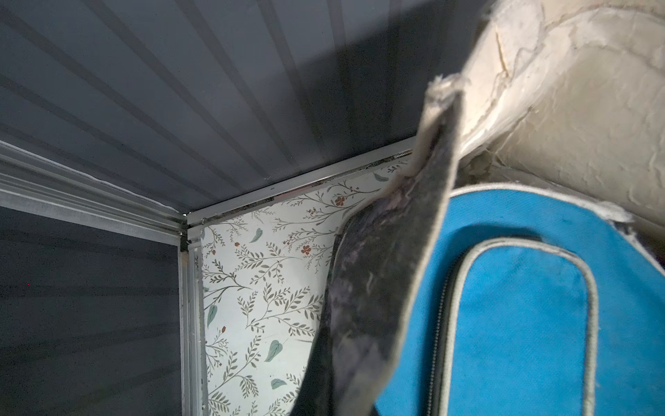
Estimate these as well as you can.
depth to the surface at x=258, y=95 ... 267 mm
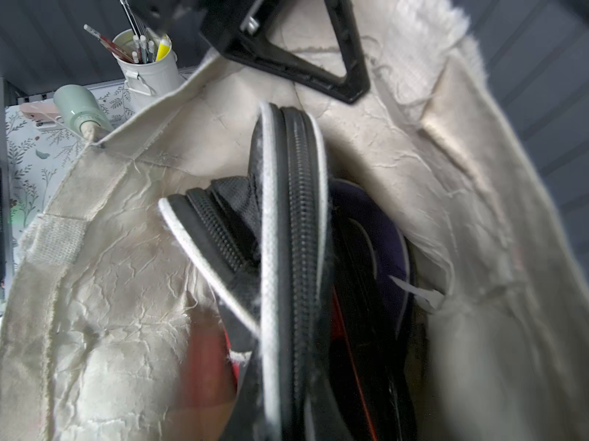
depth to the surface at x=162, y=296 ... 193 mm
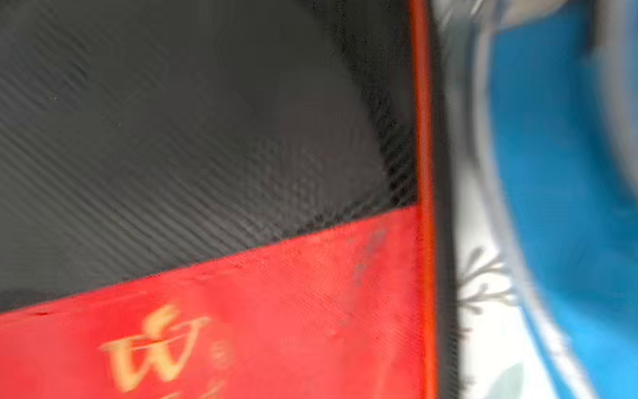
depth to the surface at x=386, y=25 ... 117 mm
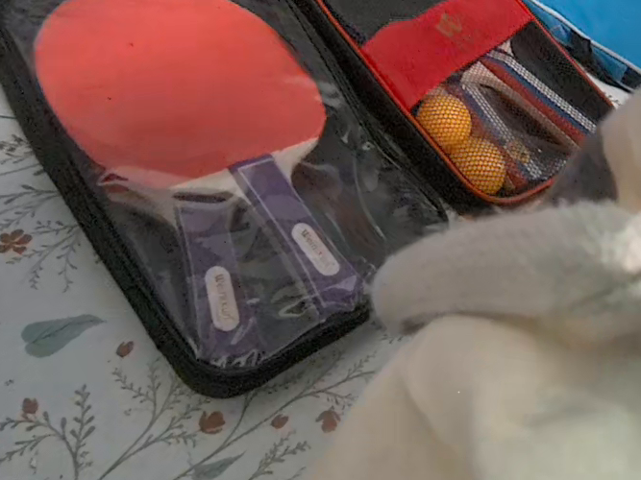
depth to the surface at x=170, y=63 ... 420 mm
